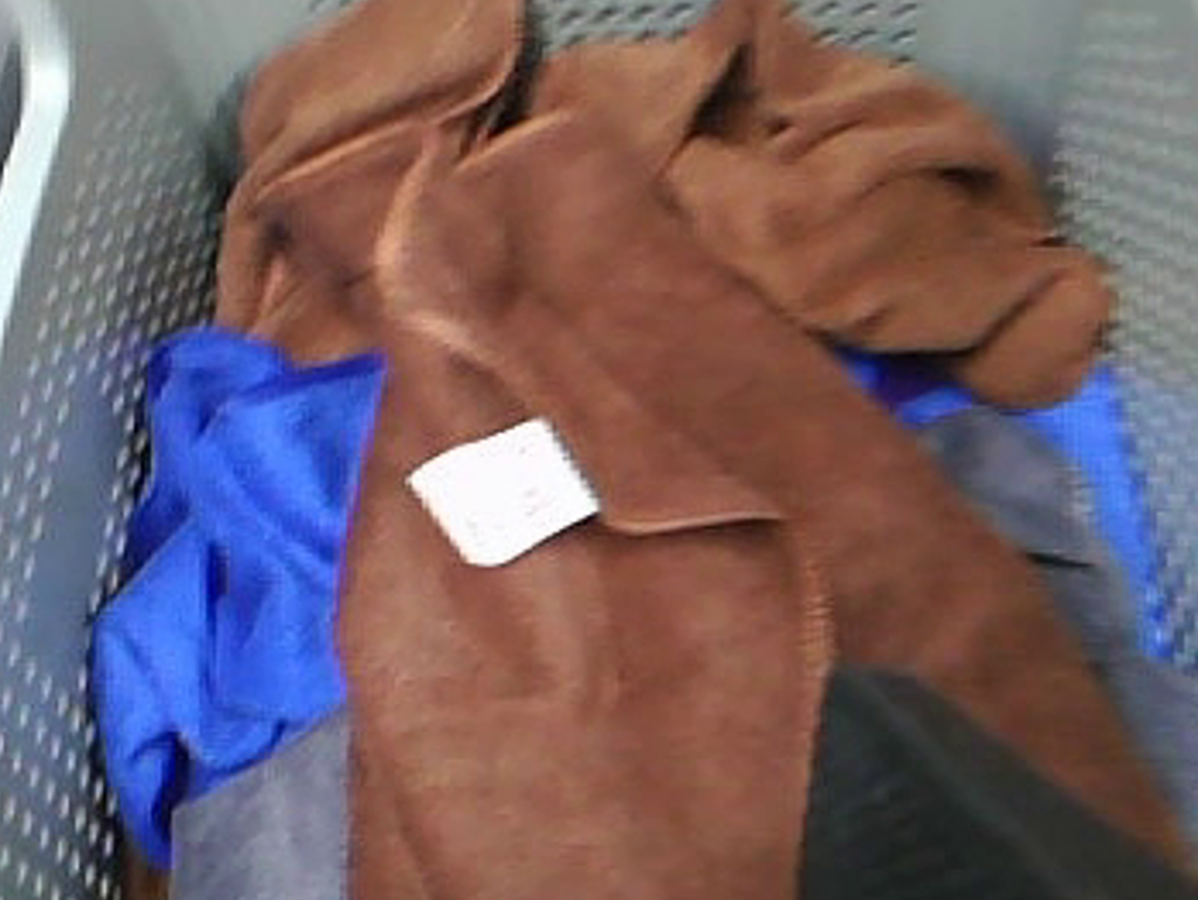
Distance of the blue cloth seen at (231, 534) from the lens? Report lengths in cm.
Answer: 42.1 cm
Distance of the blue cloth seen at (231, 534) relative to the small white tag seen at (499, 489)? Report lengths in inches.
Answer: 3.2 in
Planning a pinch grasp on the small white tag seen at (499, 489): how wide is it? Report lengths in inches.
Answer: 1.3 in
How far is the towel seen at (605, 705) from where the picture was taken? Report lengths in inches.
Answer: 14.1 in
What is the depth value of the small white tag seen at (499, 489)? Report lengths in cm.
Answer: 37.0 cm
